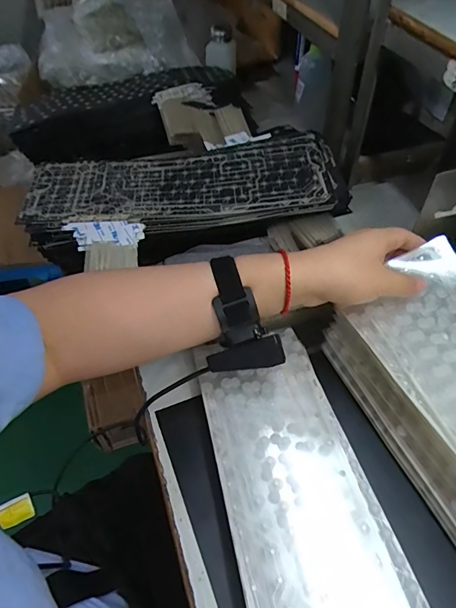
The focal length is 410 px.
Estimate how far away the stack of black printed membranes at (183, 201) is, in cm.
50.6
